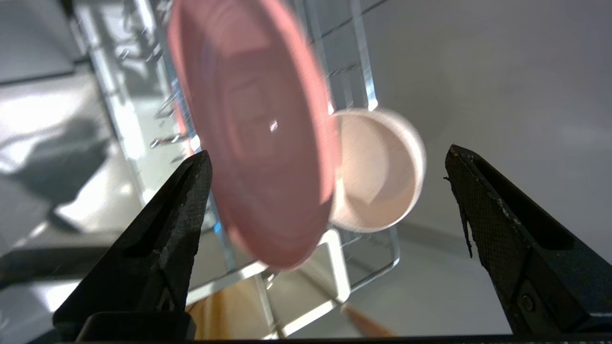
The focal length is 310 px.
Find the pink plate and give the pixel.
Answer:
(257,134)

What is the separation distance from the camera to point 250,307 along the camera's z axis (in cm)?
29.0

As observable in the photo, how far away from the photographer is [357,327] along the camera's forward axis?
11.01 inches

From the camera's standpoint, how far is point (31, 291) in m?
0.48
